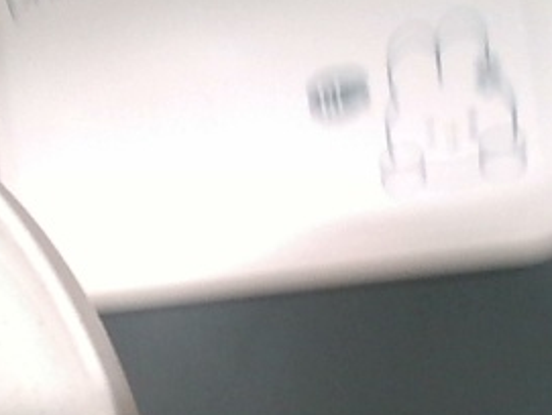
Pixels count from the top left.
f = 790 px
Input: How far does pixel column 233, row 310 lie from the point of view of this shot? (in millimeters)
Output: around 374 mm
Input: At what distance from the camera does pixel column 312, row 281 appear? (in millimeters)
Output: around 361 mm
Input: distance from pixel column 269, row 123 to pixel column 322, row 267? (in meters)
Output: around 0.07 m
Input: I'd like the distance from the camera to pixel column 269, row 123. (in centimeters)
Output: around 37 cm
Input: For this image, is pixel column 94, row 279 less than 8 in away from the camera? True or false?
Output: false
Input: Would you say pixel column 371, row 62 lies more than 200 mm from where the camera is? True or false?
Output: true
